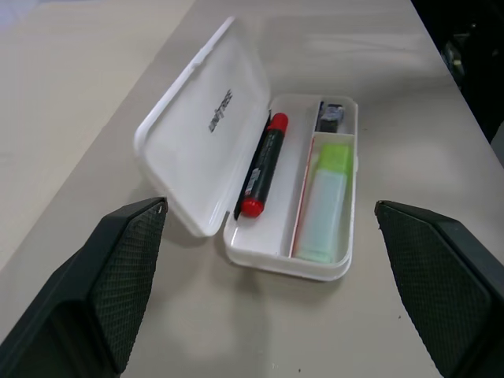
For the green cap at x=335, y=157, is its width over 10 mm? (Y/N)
Y
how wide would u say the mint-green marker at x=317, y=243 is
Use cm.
2.5 cm, roughly.
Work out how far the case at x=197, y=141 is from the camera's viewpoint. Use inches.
Somewhere near 8.2 in.
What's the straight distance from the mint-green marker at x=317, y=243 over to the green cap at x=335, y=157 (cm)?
approx 8.3 cm
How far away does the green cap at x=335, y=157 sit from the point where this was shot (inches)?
10.0 in or so.
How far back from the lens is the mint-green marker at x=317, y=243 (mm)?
The mint-green marker at x=317, y=243 sits about 205 mm away.
